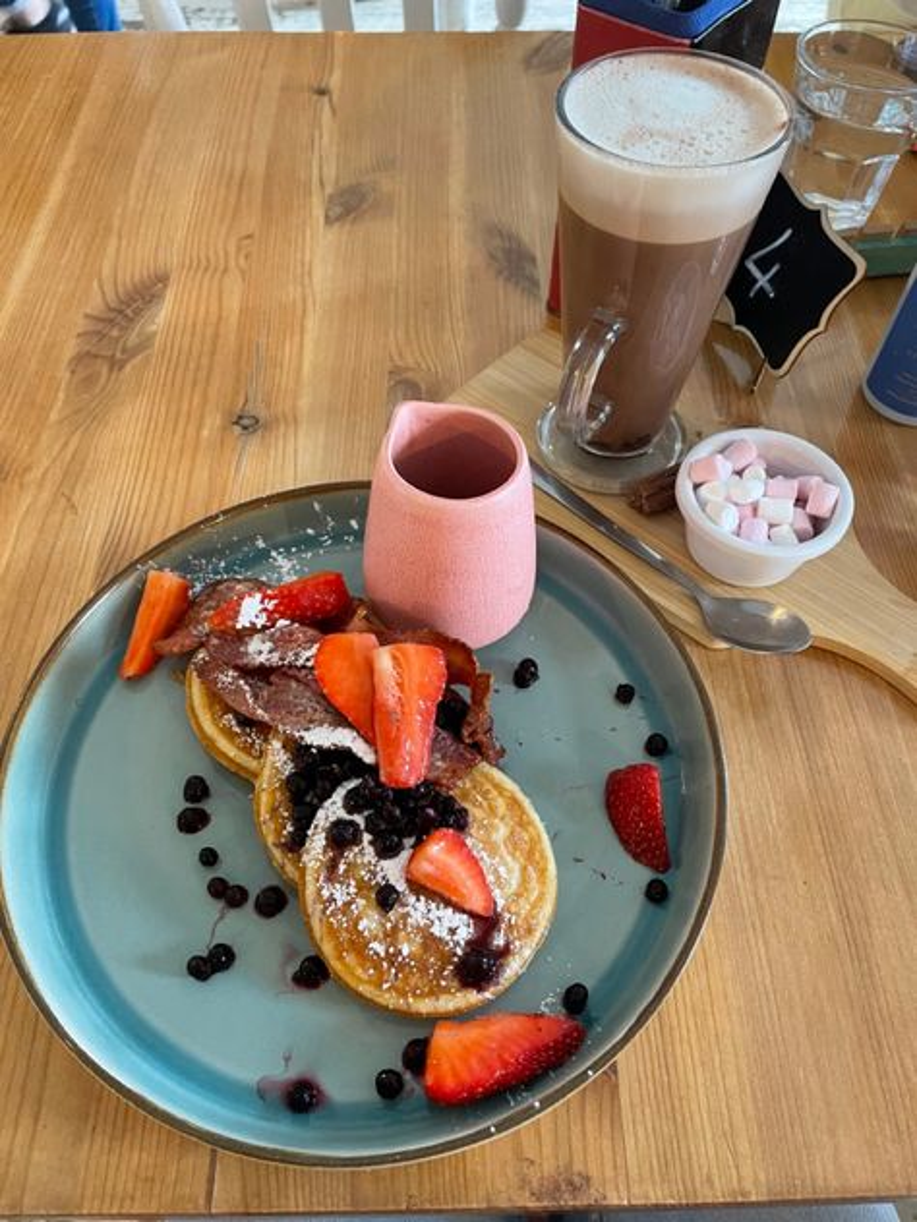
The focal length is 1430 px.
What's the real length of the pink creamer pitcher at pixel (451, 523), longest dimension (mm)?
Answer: The longest measurement of the pink creamer pitcher at pixel (451, 523) is around 80 millimetres.
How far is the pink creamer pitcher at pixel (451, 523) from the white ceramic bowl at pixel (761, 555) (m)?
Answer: The vector from the pink creamer pitcher at pixel (451, 523) to the white ceramic bowl at pixel (761, 555) has a length of 0.12 metres.
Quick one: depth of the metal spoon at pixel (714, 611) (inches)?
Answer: From where the picture was taken, the metal spoon at pixel (714, 611) is about 20 inches away.
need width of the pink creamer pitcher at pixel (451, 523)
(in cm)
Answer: The real-world width of the pink creamer pitcher at pixel (451, 523) is close to 6 centimetres.
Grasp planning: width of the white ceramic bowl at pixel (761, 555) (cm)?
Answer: To fit around the white ceramic bowl at pixel (761, 555), the fingers should spread 6 centimetres.
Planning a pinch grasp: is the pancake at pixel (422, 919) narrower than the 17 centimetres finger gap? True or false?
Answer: True
